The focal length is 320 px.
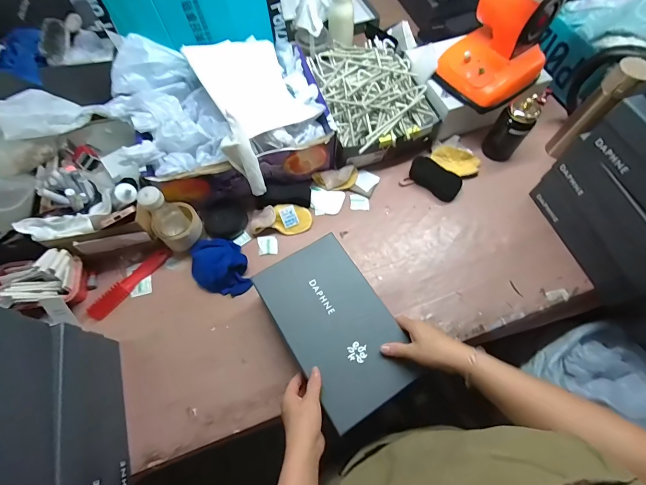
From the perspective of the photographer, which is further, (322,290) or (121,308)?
(121,308)

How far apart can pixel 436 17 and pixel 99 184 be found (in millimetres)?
1027

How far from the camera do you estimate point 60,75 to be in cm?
70.3

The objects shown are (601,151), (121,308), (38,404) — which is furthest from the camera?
(121,308)

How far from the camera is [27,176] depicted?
669 millimetres

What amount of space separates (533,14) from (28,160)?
103.7cm

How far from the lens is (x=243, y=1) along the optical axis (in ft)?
2.19

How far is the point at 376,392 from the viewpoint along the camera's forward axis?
1.680 feet

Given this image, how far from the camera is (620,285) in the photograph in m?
0.61

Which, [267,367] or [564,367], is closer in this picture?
[267,367]

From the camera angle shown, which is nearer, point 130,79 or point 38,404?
point 38,404

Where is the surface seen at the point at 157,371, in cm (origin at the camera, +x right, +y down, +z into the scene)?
(-31.6, 24.6, 62.0)

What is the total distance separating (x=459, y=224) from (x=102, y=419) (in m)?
0.78

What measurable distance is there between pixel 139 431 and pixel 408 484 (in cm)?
49.3

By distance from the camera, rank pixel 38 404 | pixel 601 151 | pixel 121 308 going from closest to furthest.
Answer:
1. pixel 38 404
2. pixel 601 151
3. pixel 121 308

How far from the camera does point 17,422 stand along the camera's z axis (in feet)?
1.21

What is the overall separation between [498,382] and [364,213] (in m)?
0.45

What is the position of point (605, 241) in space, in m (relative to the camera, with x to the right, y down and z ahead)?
(0.527, -0.002, 0.608)

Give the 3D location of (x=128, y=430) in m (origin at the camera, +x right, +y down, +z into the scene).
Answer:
(-0.345, 0.334, 0.575)

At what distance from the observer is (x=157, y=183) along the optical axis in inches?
25.37

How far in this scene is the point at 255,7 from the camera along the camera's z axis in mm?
686

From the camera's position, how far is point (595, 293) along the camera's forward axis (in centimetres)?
68.1

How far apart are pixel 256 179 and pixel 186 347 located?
0.36 m
